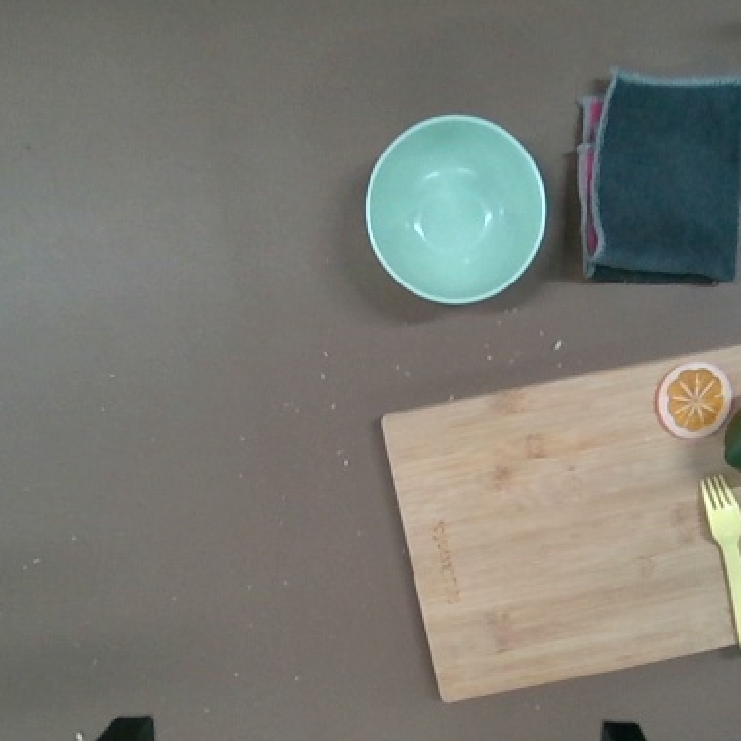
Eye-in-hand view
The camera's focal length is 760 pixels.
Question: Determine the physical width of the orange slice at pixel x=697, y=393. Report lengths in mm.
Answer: About 56 mm, judging by the image.

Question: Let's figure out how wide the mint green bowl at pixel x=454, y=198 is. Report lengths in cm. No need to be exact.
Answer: About 12 cm, judging by the image.

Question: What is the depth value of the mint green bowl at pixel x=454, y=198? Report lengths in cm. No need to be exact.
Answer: I'd say 53 cm.

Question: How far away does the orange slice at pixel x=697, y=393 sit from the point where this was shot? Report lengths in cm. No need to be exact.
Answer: Somewhere near 56 cm.

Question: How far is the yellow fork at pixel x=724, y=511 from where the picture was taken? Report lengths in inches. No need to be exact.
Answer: 23 in.

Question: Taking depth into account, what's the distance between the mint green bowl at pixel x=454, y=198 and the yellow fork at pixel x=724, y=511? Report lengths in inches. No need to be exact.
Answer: Around 12 in.

